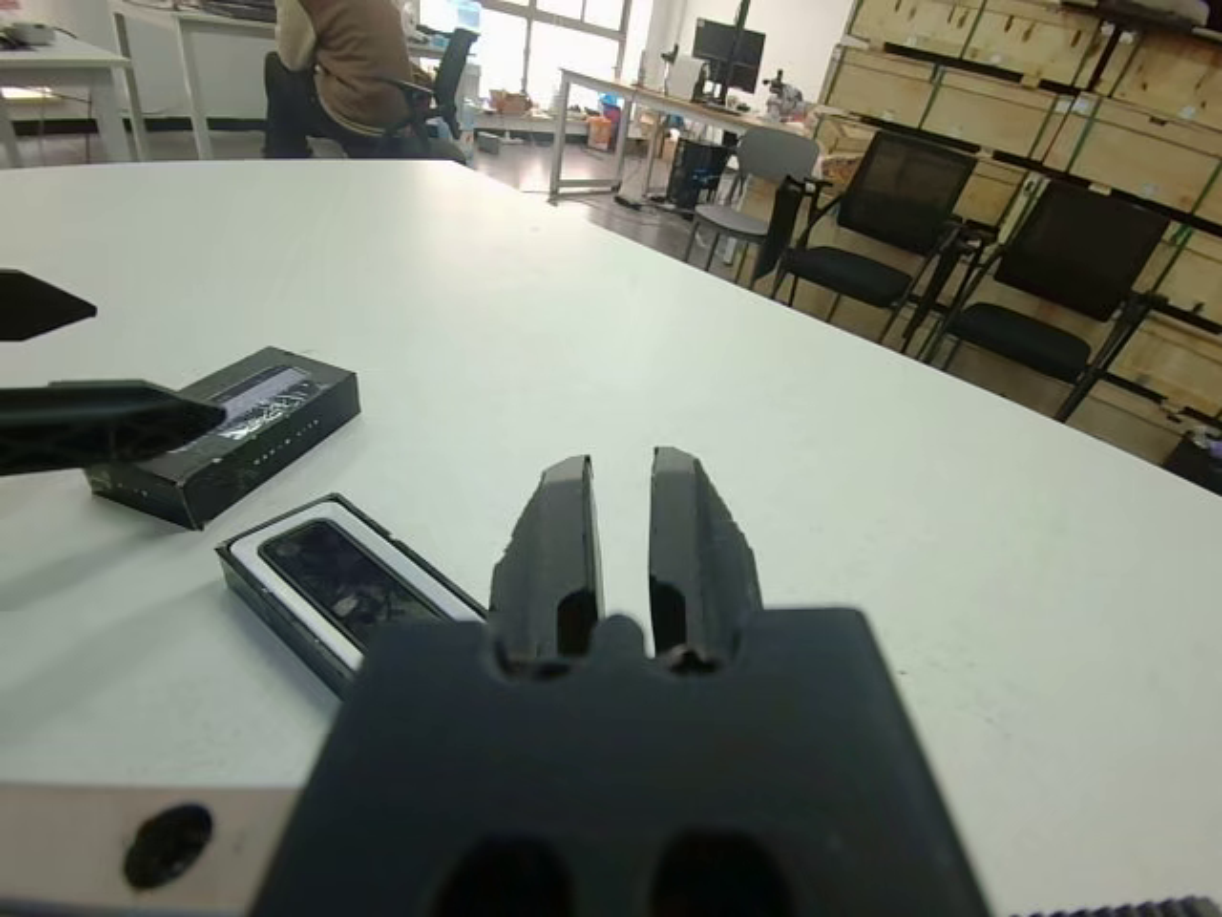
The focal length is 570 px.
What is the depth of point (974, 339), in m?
1.995
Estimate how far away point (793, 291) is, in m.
2.549
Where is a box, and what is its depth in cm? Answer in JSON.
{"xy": [287, 402], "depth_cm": 27.7}
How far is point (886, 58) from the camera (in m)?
2.424
